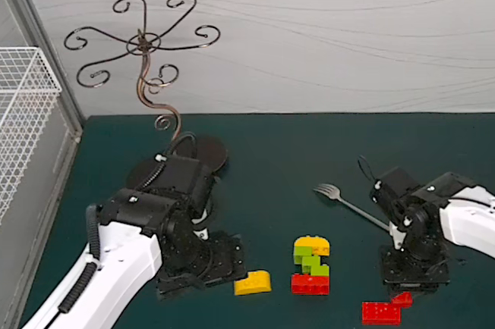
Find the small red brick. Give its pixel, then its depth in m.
(304, 284), 0.959 m
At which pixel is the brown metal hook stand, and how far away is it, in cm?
(208, 155), 113.9 cm
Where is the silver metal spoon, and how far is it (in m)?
(324, 189), 1.107 m
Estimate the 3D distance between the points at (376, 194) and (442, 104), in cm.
52.3
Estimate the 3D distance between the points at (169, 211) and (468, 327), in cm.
58.1
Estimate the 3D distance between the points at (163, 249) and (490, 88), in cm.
87.0
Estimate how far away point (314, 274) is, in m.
0.960
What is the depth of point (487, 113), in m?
1.231
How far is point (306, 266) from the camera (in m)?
0.973
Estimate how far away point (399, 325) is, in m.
0.929
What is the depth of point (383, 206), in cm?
79.1
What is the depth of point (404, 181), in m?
0.780
